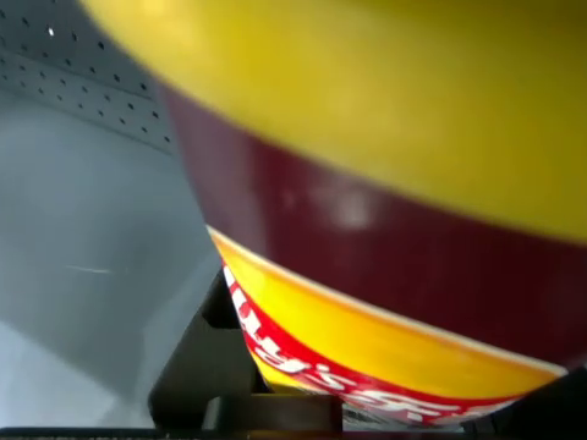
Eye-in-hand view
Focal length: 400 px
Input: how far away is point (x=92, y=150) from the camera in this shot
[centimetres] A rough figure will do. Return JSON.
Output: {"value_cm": 37}
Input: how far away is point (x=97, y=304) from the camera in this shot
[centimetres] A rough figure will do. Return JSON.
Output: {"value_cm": 27}
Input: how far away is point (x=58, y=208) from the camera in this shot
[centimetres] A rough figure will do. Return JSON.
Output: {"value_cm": 33}
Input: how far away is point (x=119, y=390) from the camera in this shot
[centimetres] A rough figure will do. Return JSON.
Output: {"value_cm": 24}
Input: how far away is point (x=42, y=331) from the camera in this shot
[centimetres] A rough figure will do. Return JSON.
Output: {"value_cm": 27}
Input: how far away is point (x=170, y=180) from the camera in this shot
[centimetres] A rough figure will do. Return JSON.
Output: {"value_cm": 34}
